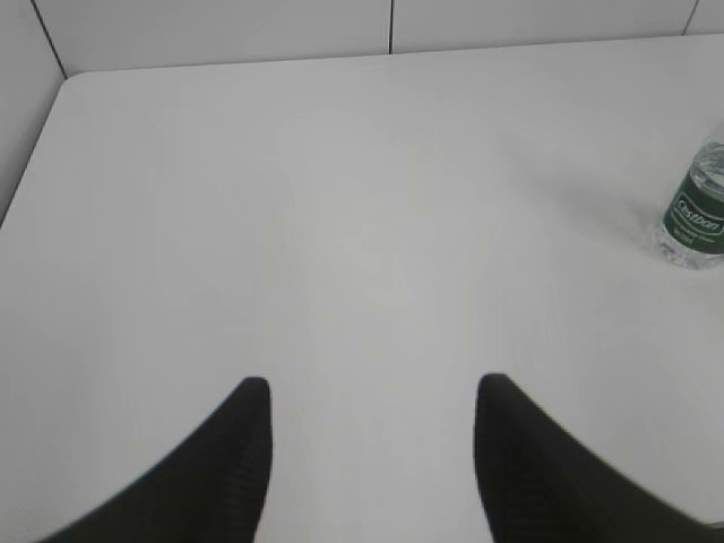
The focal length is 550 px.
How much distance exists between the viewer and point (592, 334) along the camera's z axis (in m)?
0.428

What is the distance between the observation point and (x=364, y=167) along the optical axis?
564mm

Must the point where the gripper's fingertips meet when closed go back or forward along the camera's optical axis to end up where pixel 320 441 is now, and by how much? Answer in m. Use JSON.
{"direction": "forward", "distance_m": 0.253}

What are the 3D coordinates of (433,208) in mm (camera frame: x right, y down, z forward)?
(68, -42, 523)

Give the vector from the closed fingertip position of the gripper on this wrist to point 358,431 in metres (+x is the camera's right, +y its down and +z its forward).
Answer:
(-0.005, 0.086, 0.258)

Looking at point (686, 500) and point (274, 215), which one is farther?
point (274, 215)

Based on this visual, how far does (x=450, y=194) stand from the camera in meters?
0.538

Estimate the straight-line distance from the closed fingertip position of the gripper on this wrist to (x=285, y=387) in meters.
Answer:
0.292

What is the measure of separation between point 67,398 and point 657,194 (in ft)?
1.749

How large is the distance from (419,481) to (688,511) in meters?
0.164

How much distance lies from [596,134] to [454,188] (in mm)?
183

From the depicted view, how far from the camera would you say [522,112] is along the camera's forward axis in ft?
2.060

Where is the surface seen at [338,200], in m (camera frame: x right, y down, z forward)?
(-0.022, -0.050, 0.531)

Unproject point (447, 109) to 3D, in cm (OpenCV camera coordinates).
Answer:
(9.7, -16.4, 63.4)

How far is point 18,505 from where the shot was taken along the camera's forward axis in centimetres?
34.9

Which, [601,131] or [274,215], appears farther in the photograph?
[601,131]

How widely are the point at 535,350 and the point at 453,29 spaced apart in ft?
1.523

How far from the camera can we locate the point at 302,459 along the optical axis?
36.5cm

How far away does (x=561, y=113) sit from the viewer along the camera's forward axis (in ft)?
2.053

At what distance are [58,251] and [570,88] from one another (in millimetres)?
571

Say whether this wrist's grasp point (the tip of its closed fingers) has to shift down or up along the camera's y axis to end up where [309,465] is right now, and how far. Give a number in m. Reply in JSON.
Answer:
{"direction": "down", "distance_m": 0.103}

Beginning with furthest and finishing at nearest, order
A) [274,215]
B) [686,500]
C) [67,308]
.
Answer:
[274,215] > [67,308] > [686,500]

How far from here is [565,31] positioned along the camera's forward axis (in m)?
0.734

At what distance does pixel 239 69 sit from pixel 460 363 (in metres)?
0.475

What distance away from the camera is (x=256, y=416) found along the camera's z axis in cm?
10.3

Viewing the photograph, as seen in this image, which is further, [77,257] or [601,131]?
[601,131]

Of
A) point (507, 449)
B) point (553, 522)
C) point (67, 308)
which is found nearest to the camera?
point (553, 522)
